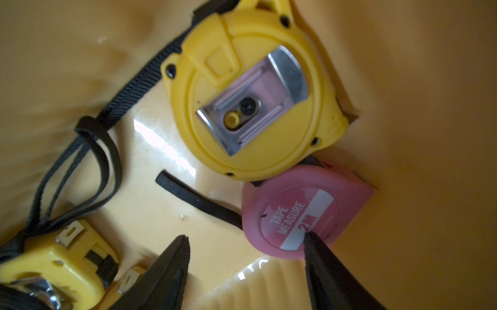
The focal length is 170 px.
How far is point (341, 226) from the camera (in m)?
0.093
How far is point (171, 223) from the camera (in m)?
0.115
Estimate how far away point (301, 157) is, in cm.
7.4
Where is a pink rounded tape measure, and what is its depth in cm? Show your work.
Location: (313, 198)
Endpoints: (243, 230), (372, 187)
Apparent size = sqrt((372 - 243)^2 + (230 - 187)^2) = 136 px
True size ≈ 6.8 cm
Depth = focal length * true size / apparent size = 170 * 6.8 / 136 = 8.5 cm
